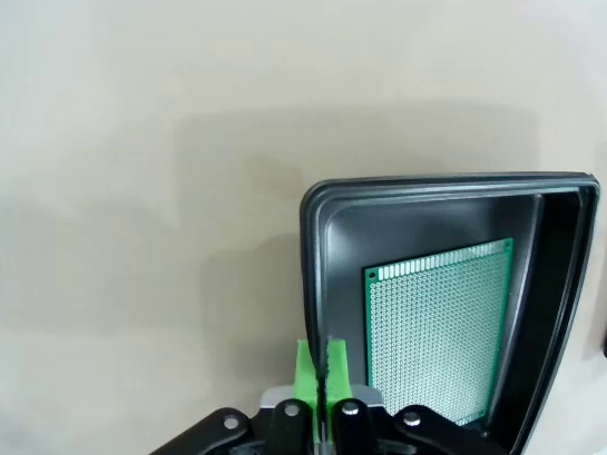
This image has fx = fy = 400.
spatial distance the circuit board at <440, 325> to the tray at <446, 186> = 0.08 metres
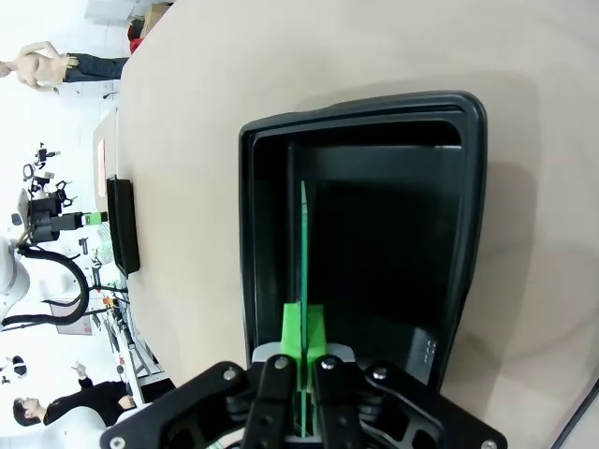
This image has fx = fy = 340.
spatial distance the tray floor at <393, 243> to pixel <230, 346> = 0.22 metres
